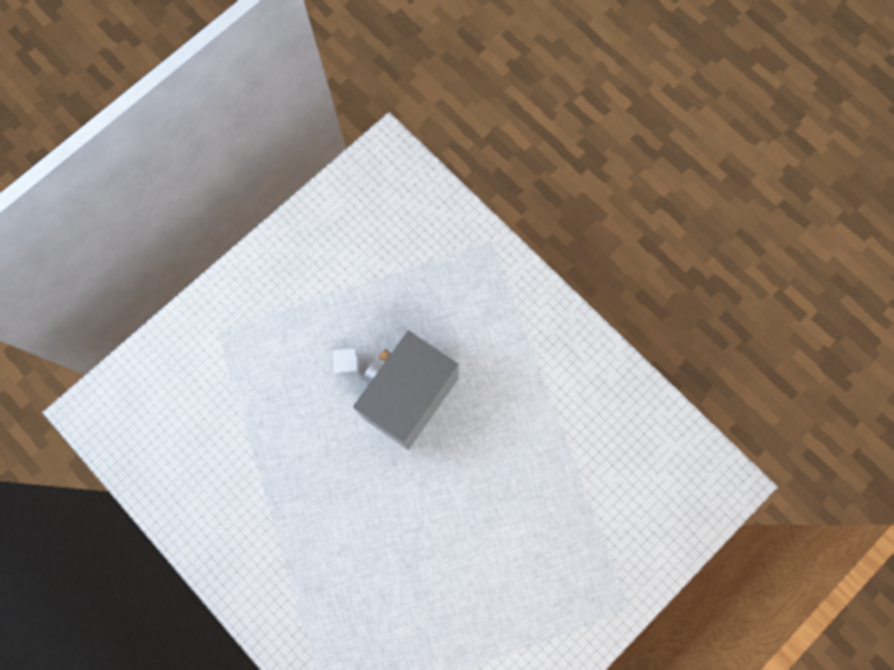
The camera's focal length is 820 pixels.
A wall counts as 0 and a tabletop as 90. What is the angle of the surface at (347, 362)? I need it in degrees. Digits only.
90
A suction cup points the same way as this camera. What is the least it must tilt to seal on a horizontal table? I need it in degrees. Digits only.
13
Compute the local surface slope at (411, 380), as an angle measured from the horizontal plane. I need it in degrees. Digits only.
0
